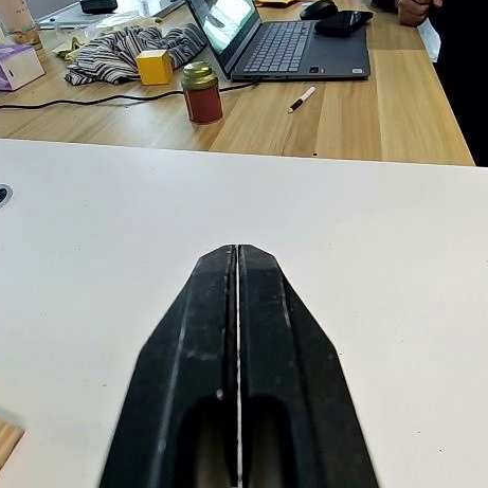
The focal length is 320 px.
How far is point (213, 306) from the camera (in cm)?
6.8
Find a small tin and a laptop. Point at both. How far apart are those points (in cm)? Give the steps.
Small tin: pixel (201, 92), depth ≈ 47.0 cm
Laptop: pixel (272, 32), depth ≈ 74.3 cm
Gap in the image plane ≈ 30.1 cm
Depth gap = 74.3 − 47.0 = 27.3 cm
Total distance = √(gap in the image plane² + depth gap²) = √(30.1² + 27.3²) = 40.6 cm
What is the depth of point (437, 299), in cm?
23.8
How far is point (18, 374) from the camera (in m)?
0.228
